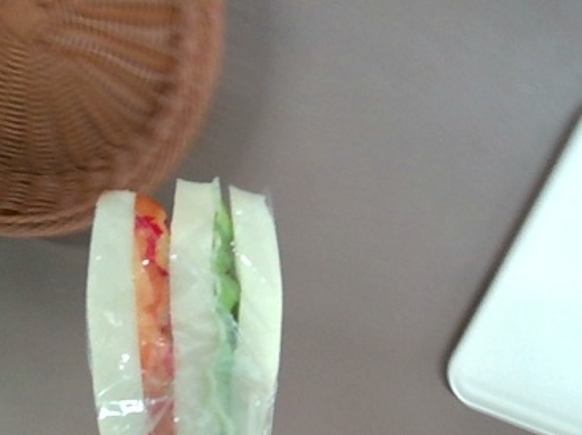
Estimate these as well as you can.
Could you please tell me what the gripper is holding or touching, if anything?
No gripper is visible, so it's unclear.
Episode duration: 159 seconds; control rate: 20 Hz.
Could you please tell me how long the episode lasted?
The episode lasted 159 seconds.
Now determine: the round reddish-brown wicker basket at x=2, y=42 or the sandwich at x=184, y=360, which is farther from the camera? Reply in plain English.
That's the round reddish-brown wicker basket.
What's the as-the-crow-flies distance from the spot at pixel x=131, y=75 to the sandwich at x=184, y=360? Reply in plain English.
Estimated: 0.342 metres.
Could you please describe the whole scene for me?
A sandwich in clear plastic wrap, with white bread and orange-red and green fillings, is seen above a plain grey-brown surface. Part of a brown wicker basket is at the top left, and the corner of a flat white object with a rounded edge is at the right.
